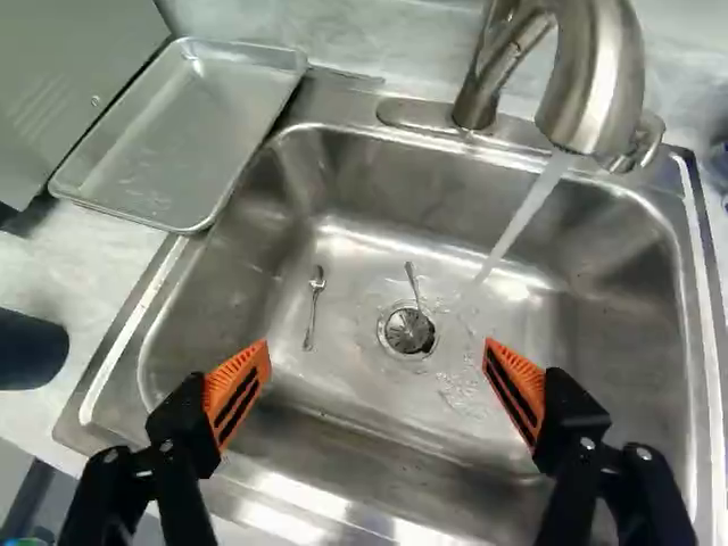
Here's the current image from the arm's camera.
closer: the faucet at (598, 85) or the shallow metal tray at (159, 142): the faucet
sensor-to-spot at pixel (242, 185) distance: 35 cm
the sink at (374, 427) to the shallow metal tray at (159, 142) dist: 53 cm
